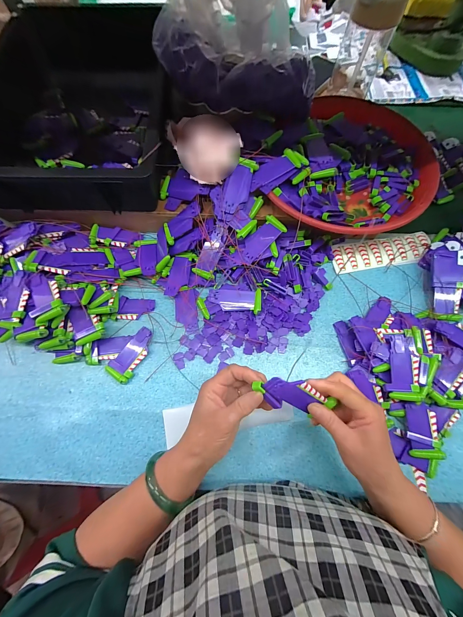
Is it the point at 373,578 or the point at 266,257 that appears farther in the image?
the point at 266,257

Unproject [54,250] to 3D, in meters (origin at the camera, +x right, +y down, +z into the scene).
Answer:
(-0.300, -0.099, 0.403)

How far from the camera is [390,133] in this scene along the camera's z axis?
0.47m

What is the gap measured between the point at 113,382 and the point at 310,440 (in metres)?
0.32

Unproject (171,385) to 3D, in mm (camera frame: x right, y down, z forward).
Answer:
(-95, 123, 383)

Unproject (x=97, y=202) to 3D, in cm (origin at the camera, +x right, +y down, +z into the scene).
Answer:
(-21.4, -17.0, 38.2)

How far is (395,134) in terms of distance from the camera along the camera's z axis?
46.0 centimetres

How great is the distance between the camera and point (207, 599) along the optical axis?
0.540 feet

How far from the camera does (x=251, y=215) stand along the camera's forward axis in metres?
0.41

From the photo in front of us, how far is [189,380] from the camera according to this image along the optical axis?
1.266ft

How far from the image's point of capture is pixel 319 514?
0.802ft

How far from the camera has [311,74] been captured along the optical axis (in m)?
0.39

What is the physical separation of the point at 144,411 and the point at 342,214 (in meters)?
0.45

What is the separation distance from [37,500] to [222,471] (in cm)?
56.4

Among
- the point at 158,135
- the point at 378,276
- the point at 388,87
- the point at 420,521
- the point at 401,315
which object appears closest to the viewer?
the point at 420,521

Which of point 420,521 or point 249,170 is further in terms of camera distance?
point 249,170

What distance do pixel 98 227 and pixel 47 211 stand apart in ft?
0.27

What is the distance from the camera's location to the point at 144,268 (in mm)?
413

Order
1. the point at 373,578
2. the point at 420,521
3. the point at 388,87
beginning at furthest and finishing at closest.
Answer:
the point at 388,87, the point at 420,521, the point at 373,578

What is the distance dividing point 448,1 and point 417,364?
3.083 ft

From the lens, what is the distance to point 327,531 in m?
0.23

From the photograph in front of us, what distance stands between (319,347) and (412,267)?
24.0 cm

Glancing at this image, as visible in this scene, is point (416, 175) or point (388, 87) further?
point (388, 87)
